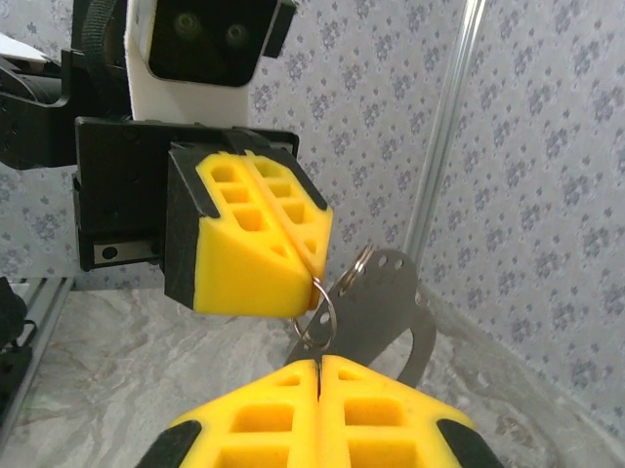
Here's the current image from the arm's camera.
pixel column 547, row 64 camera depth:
65 cm
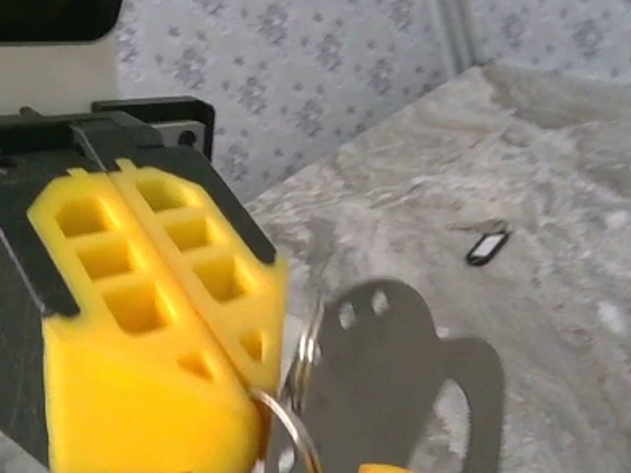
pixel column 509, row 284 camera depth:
50 cm
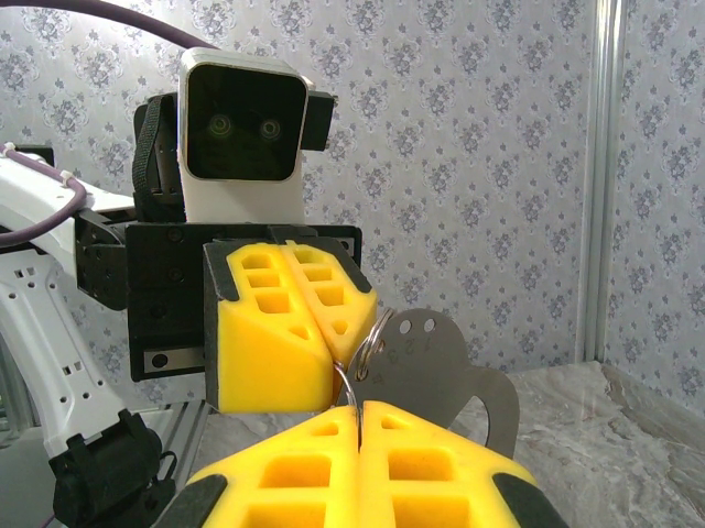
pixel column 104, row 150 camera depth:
66 cm
